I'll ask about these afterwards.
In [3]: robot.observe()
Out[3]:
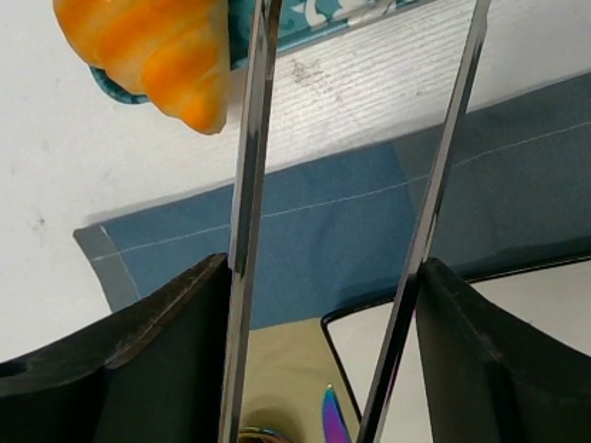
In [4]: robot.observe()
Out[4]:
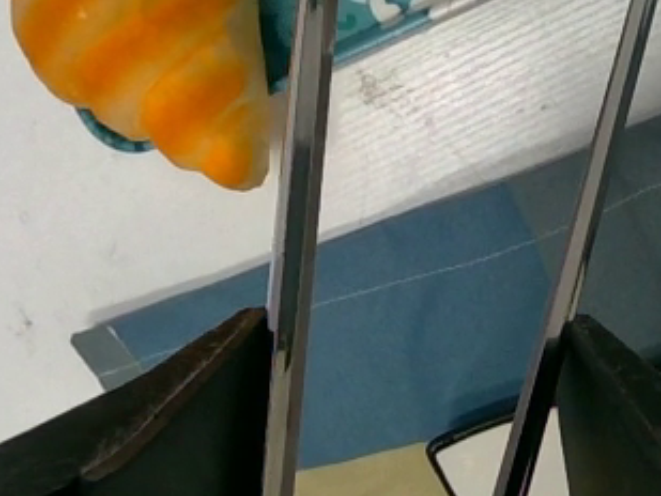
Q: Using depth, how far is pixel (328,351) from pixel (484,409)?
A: ~6.3 cm.
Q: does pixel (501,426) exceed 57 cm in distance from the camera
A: No.
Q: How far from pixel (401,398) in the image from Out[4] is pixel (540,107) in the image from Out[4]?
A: ~11.8 cm.
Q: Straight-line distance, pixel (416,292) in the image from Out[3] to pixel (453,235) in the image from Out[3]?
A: ~12.0 cm.
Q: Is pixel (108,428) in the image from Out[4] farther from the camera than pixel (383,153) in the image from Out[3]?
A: No.
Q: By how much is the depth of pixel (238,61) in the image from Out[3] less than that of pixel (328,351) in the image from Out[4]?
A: 4.8 cm.
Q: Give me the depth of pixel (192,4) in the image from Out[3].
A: ~23.9 cm.
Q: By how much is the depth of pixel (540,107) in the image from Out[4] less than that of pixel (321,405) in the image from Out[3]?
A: 6.1 cm.
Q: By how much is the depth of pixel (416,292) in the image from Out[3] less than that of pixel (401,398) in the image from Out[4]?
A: 15.5 cm.
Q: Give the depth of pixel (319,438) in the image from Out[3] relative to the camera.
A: ~32.9 cm.
